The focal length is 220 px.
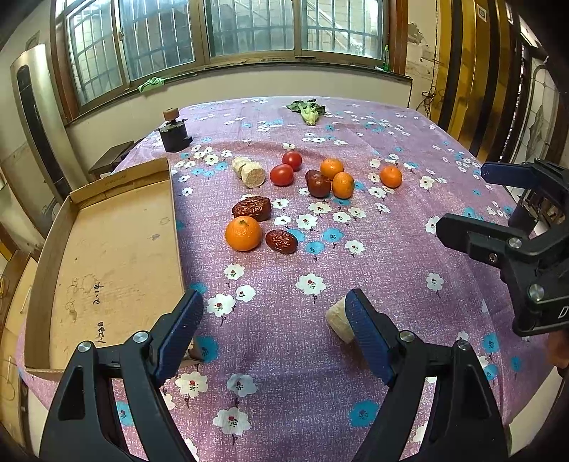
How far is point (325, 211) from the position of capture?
25.5 cm

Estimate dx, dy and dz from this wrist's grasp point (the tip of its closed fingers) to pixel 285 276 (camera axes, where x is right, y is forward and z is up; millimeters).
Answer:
(11, 66, -5)

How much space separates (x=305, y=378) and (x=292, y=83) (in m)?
1.428

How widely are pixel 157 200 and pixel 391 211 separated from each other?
1.053 ft

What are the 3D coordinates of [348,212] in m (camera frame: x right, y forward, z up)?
(0.090, 0.254, 0.025)

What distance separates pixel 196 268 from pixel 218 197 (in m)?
0.114

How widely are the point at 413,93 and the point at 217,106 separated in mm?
1329

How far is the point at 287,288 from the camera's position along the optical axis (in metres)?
0.189

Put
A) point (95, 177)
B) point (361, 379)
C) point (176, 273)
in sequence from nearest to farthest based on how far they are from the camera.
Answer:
point (361, 379), point (176, 273), point (95, 177)

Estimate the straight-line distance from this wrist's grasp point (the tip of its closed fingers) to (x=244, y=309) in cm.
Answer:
5.9

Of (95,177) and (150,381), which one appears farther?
(95,177)

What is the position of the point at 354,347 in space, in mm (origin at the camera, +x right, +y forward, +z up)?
(63, 148, -90)

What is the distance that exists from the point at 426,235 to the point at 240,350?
240 mm

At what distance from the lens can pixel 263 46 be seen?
3.570 ft

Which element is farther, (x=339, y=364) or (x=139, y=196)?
(x=139, y=196)

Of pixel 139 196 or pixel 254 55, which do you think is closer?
pixel 139 196

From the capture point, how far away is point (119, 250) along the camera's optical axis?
0.712ft

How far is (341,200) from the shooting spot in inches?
10.61

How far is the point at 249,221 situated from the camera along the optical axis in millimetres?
211

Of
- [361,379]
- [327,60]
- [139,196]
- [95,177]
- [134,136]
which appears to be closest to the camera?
[361,379]

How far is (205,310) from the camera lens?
17.8 centimetres

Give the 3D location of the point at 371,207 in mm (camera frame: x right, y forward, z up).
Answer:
(122, 256, 32)

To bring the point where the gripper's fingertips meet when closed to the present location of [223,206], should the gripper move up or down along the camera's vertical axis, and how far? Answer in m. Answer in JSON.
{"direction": "up", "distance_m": 0.069}

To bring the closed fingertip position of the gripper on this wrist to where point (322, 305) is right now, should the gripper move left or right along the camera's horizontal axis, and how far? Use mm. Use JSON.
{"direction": "right", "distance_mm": 42}

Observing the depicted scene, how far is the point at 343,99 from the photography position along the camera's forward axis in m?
0.648

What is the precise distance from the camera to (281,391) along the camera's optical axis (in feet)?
0.419

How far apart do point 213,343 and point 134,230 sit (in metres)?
0.180
